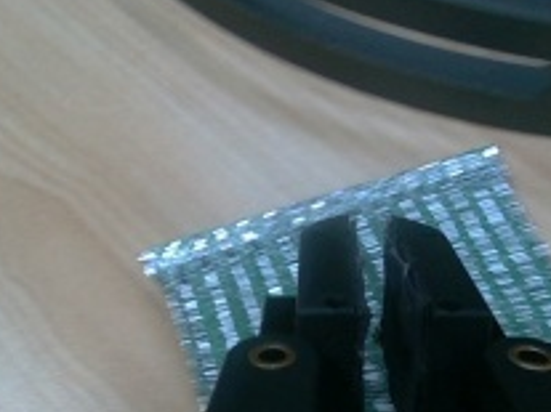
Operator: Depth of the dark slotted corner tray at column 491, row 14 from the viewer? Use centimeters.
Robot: Around 14.1 cm.
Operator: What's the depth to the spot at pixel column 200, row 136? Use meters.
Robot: 0.172 m or so.
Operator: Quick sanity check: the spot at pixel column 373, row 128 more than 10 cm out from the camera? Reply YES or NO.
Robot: YES.
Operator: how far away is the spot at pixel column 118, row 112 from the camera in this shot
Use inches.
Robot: Maybe 7.0 in.
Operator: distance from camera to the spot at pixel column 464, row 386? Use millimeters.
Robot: That's 73 mm.
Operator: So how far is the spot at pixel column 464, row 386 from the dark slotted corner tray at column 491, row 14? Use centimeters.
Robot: Estimated: 10.2 cm.
